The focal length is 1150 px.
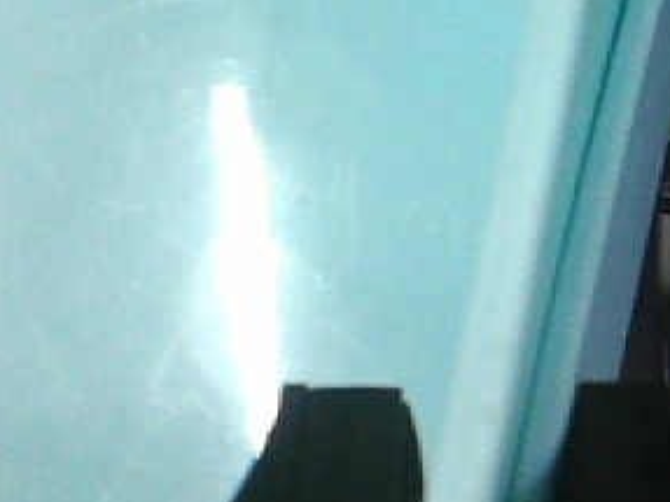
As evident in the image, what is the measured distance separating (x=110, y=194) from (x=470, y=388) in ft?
0.419

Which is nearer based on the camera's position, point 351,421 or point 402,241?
point 351,421

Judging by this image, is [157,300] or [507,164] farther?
[157,300]

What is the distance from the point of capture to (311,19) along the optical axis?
21.0 cm

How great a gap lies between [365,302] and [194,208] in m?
0.036

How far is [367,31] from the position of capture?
0.210 meters

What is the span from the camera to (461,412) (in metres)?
0.105

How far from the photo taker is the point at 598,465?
0.339 feet

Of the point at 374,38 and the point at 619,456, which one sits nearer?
the point at 619,456

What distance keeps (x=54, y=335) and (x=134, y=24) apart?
0.059 m

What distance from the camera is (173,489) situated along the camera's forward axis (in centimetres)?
21.3

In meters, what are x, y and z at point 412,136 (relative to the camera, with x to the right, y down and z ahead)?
(0.014, -0.021, 0.214)

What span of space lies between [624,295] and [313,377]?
0.064 meters

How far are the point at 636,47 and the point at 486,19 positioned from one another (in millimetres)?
84

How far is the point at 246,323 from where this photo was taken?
21.1cm

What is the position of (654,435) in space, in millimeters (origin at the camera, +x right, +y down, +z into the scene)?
(29, 17, 106)

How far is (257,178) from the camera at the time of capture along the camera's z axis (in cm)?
21.1

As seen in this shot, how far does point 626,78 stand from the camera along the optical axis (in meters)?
0.138

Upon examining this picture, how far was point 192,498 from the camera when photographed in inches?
8.41

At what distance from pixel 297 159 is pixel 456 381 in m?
0.110

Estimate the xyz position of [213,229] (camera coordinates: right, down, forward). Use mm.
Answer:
(-22, -4, 213)
